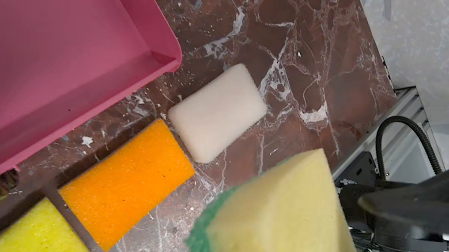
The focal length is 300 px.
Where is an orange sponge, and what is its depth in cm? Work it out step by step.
Location: (124, 186)
Opposite edges: (110, 155), (149, 210)
Span in pixels = sqrt((149 - 110)^2 + (210 - 155)^2) = 67 px
Physical span ≈ 6.7 cm
Depth = focal length * physical span / span in pixels = 300 * 6.7 / 67 = 30.0 cm
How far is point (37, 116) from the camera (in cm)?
22.9
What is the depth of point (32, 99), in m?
0.230
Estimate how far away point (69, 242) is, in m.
0.269
